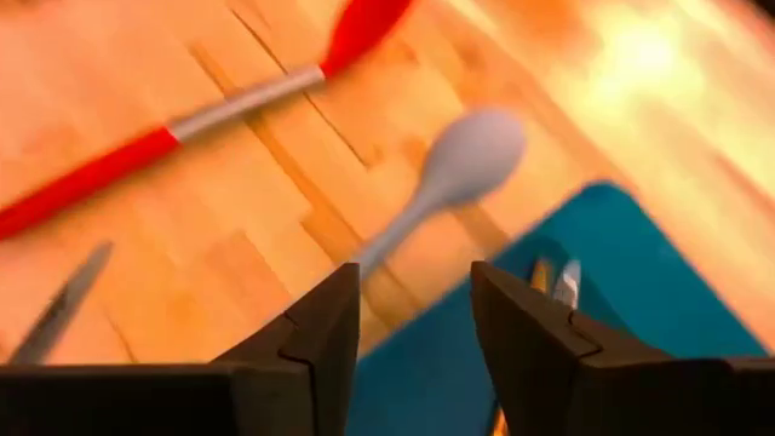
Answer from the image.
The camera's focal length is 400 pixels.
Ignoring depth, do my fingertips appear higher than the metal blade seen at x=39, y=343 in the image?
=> yes
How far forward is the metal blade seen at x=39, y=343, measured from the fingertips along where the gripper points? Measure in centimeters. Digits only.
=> 8.4
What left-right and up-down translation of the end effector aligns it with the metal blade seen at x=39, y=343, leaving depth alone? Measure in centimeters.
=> 20.5 to the left, 8.8 down
